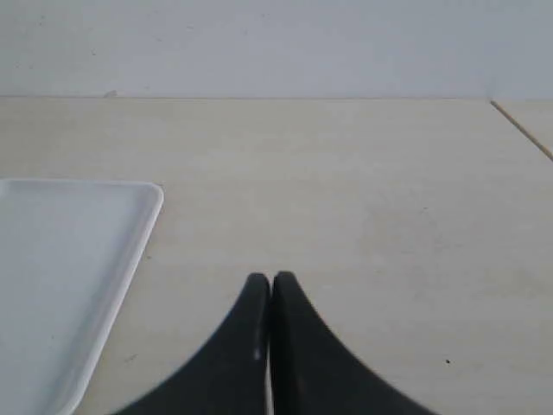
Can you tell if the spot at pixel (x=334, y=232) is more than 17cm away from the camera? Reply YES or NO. YES
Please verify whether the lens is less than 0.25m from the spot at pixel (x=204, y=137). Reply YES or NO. NO
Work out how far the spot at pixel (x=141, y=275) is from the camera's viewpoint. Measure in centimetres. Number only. 36.0
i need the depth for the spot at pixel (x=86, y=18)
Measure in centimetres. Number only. 58.6
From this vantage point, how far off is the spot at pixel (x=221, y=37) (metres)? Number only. 0.606
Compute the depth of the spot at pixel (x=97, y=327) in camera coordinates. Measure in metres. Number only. 0.316
